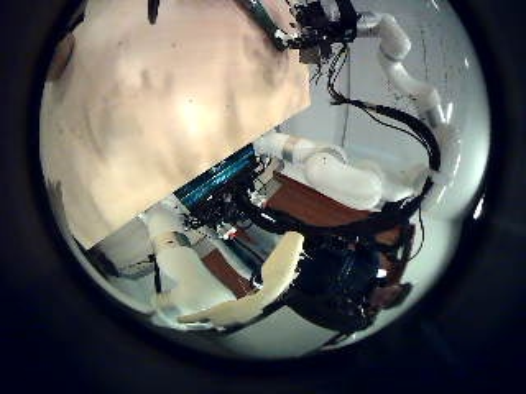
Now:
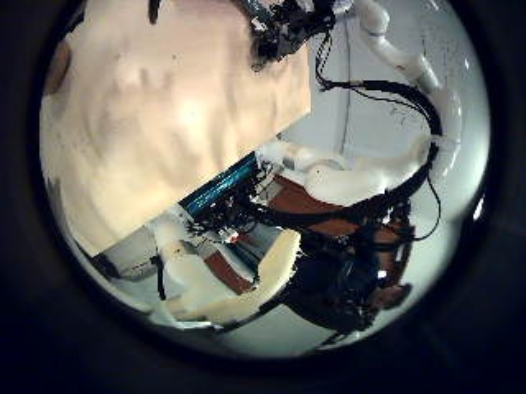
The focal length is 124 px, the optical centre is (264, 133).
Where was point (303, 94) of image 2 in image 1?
[304, 89]
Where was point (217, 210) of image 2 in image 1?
[214, 205]
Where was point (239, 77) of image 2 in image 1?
[238, 68]
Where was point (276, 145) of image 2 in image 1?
[275, 137]
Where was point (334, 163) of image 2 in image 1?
[335, 152]
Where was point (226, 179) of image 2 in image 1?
[223, 172]
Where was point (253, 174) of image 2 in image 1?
[252, 168]
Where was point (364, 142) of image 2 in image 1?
[364, 139]
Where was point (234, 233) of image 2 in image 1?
[232, 229]
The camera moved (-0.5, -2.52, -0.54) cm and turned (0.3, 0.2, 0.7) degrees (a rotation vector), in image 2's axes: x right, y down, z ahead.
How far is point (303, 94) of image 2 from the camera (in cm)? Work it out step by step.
In image 1: (304, 89)
Lens distortion: small
With the camera's turn undone = (304, 89) rotated by (-0.3, -0.2, -0.7) degrees = (303, 89)
Parallax in y = 89 - 94 = -5 px, too small to triangulate
Estimated depth ~ 61.1 cm
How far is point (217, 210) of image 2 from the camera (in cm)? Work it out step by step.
In image 1: (214, 205)
Lens distortion: too large to triangulate
Estimated depth ~ 43.2 cm
